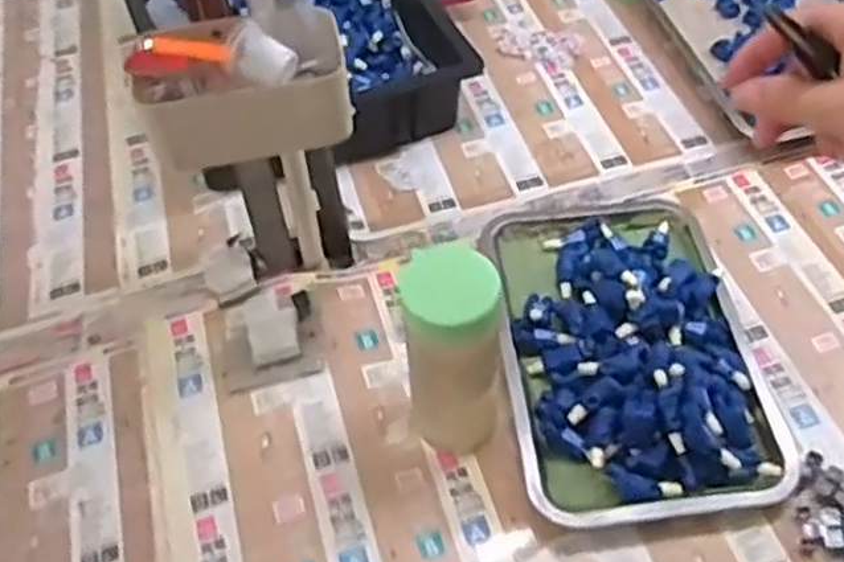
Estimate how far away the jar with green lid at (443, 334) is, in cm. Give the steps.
Endpoints: (444, 243), (467, 454)
True size: about 15.7 cm
Apparent size = sqrt((467 - 444)^2 + (454 - 243)^2) = 212 px
Focal length: about 870 px
Distance from the camera = focal length * true size / apparent size = 870 * 15.7 / 212 = 64.4 cm
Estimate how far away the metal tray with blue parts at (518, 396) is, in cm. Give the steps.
Endpoints: (608, 203), (670, 519)
True size: about 27.8 cm
Apparent size = sqrt((670 - 608)^2 + (519 - 203)^2) = 322 px
Distance from the camera = focal length * true size / apparent size = 870 * 27.8 / 322 = 75.1 cm
